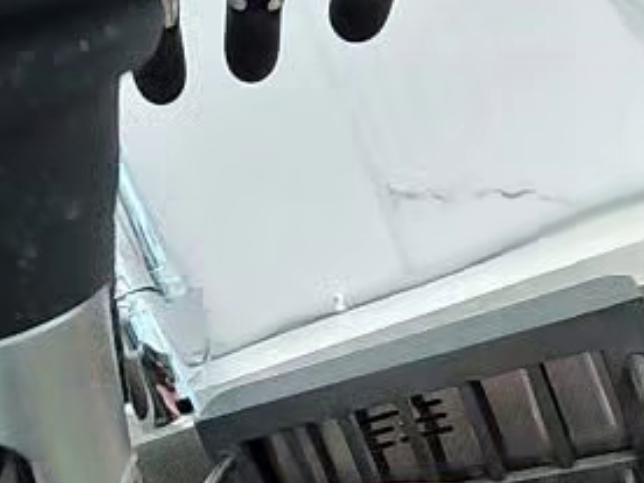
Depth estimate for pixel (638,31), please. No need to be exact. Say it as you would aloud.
four hundred fifty-nine millimetres
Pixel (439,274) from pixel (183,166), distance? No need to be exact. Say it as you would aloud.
one hundred ninety-one millimetres
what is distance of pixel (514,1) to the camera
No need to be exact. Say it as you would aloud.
four hundred sixty-two millimetres
